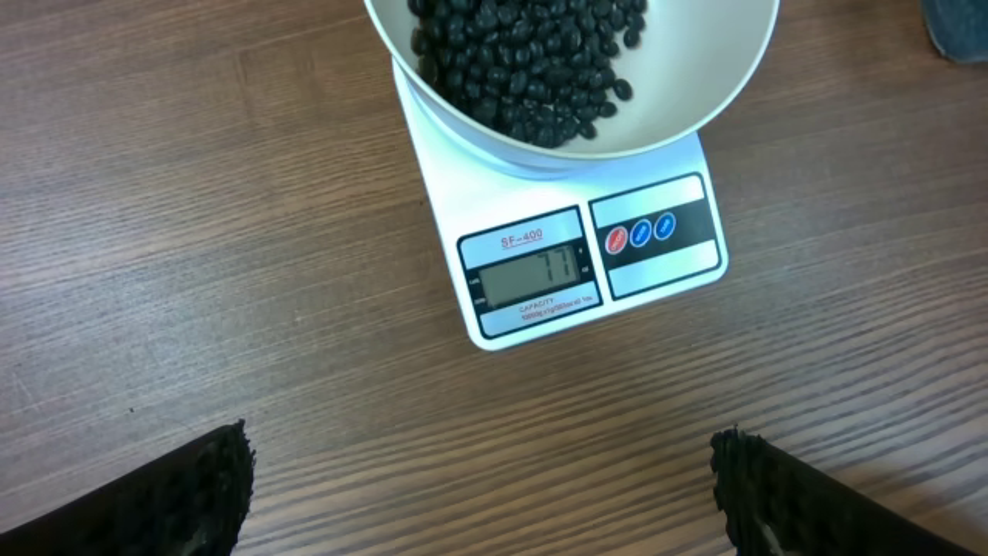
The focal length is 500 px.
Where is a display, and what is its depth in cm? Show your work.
Location: (536, 272)
Endpoints: (483, 290), (572, 261)
Span in pixels = sqrt((572 - 483)^2 + (290 - 261)^2) = 94 px
True span: about 5.0 cm
Distance from the camera = focal length * true span / span in pixels = 500 * 5.0 / 94 = 26.6 cm
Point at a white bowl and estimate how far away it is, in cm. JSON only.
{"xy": [690, 64], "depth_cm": 23.3}
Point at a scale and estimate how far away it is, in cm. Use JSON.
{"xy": [571, 247], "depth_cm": 26.6}
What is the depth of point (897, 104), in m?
0.320
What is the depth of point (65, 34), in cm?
26.0
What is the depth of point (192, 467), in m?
0.077
